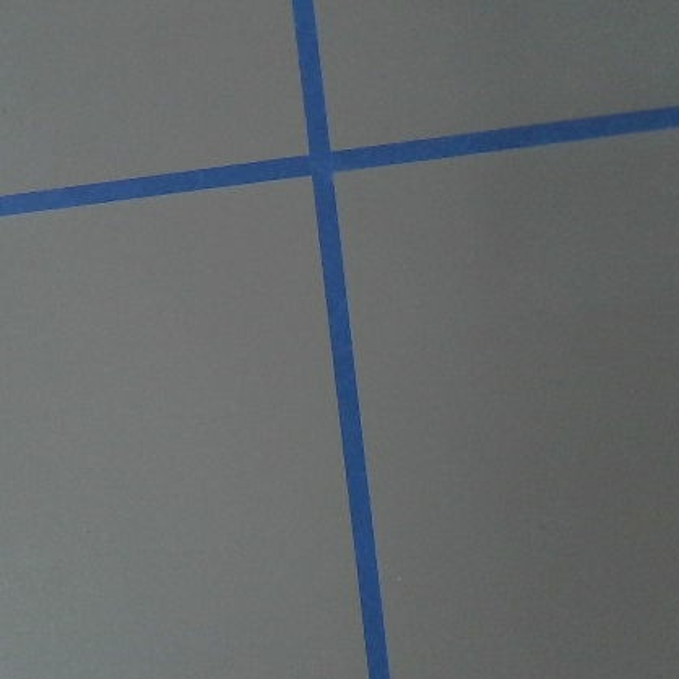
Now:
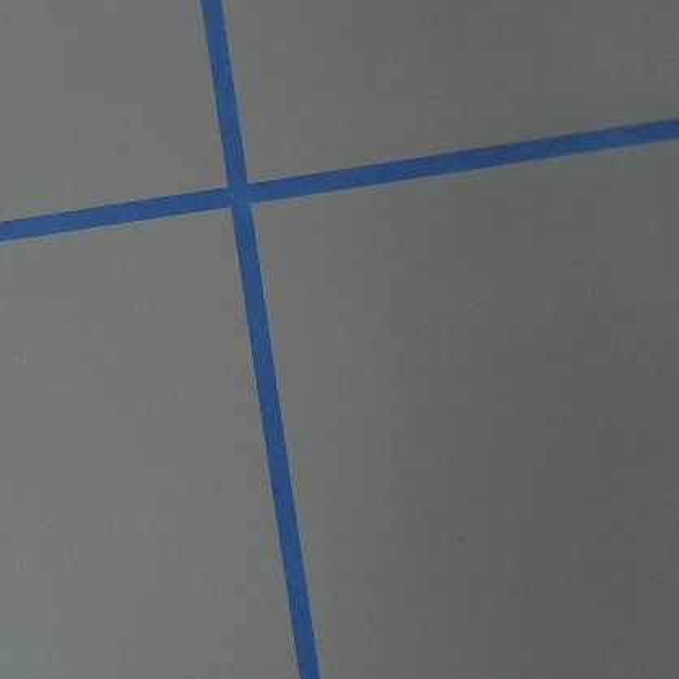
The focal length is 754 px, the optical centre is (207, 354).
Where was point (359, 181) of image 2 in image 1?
[448, 150]
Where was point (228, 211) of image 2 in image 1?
[308, 180]
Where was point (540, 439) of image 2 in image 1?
[630, 426]
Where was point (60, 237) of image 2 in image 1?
[136, 204]
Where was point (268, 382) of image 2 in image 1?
[345, 358]
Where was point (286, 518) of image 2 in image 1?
[359, 499]
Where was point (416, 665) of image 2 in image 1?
[489, 655]
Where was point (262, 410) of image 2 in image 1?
[337, 386]
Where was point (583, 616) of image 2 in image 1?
[669, 612]
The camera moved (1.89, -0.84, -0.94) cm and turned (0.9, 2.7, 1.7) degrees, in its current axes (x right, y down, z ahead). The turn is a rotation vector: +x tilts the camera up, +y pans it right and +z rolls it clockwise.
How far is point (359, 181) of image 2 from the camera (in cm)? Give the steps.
In image 1: (448, 150)
Lens distortion: small
Without the rotation = (448, 150) rotated by (-0.9, -2.7, -1.7) degrees = (403, 159)
Disparity in x = 403 - 359 = 44 px
Pixels from centre = 403 - 207 = 196 px
Depth = (focal length * move right - pixels from centre * move ahead) / disparity = (754 * 1.89 - 196 * (-0.94)) / 44 = (1425.06 - (-184.24)) / 44 = 1609.3 / 44 = 36.6 cm
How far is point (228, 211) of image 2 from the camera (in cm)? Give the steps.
In image 1: (308, 180)
Lens distortion: small
Without the rotation = (308, 180) rotated by (-0.9, -2.7, -1.7) degrees = (267, 191)
Disparity in x = 267 - 228 = 39 px
Pixels from centre = 267 - 207 = 60 px
Depth = (focal length * move right - pixels from centre * move ahead) / disparity = (754 * 1.89 - 60 * (-0.94)) / 39 = (1425.06 - (-56.4)) / 39 = 1481.46 / 39 = 38.0 cm
